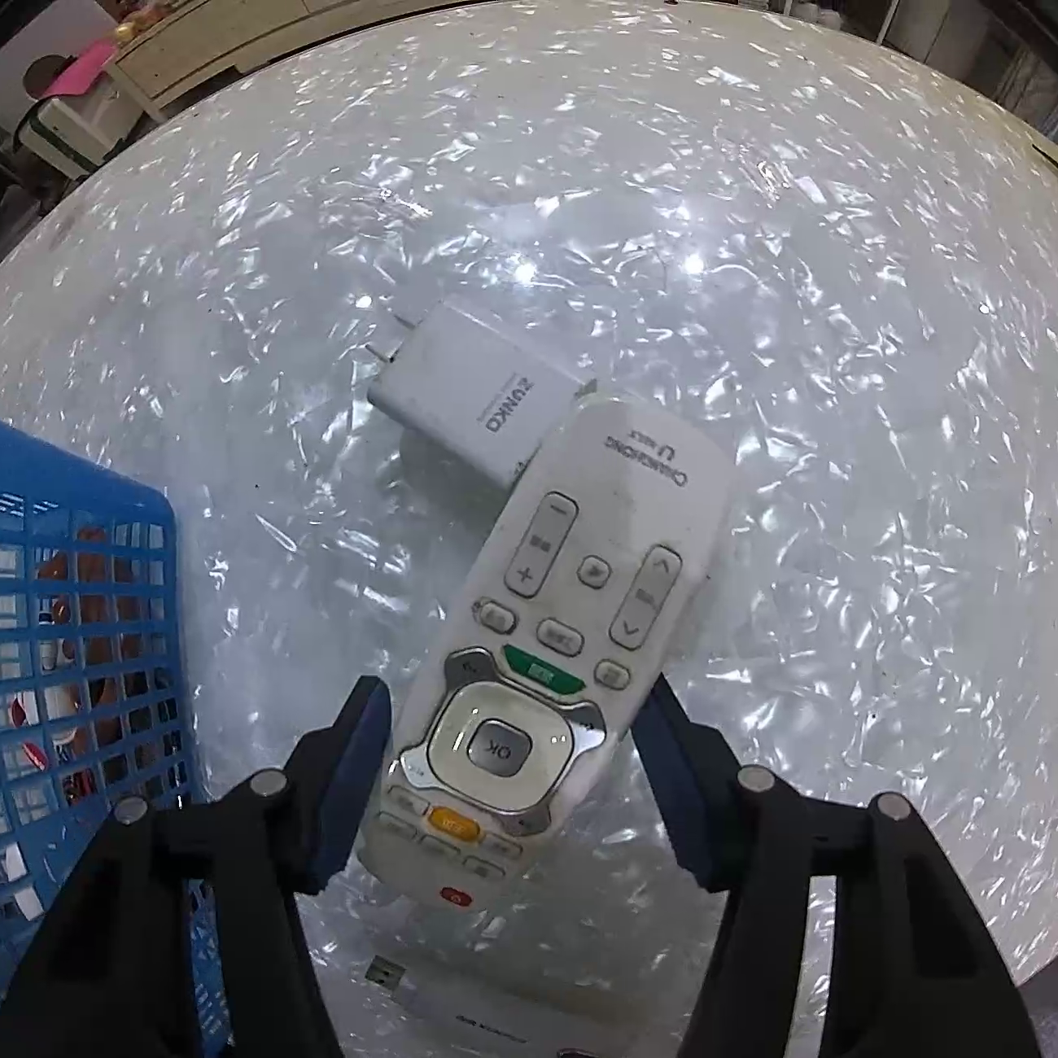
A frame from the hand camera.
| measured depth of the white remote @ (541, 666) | 10 cm. |
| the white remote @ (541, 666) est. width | 4 cm. |
